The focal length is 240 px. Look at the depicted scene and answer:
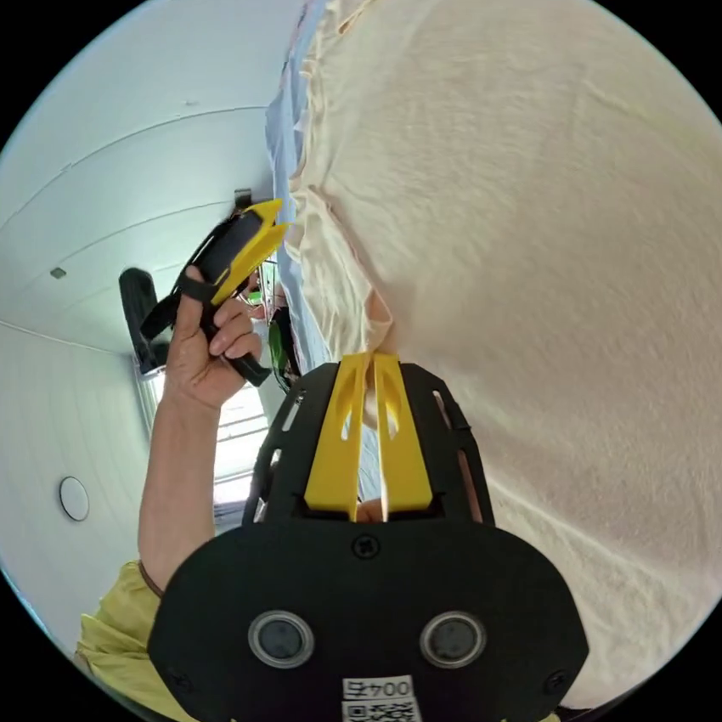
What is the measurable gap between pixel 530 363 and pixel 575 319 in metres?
0.030

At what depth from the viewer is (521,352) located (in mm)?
98

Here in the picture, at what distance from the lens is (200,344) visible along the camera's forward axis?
0.630 ft

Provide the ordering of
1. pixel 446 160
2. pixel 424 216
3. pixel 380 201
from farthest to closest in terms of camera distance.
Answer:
pixel 380 201 > pixel 424 216 > pixel 446 160

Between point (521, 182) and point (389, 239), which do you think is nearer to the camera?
point (521, 182)

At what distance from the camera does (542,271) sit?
8.0 centimetres

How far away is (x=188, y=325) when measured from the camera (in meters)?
0.179

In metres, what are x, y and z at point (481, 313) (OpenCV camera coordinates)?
(0.064, -0.026, 0.116)

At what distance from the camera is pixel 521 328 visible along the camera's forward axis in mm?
96

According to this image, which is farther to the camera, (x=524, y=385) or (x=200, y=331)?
(x=200, y=331)

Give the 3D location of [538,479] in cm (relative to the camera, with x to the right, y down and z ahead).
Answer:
(9.4, 6.3, 9.4)

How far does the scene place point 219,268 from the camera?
0.586ft

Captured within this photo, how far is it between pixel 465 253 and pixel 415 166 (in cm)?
7.6

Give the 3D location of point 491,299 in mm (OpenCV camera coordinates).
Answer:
(66, -32, 108)

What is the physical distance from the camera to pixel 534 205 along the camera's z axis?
72 millimetres

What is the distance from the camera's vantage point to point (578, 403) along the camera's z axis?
0.074m

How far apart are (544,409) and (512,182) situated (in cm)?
10.8

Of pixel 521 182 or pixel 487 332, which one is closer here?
pixel 521 182

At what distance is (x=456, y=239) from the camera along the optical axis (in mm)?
118

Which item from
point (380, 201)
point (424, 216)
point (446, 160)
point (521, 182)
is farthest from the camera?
point (380, 201)

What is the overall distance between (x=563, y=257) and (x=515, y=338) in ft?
0.146

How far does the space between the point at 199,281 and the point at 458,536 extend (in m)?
0.235

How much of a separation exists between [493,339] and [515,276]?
3.5 cm
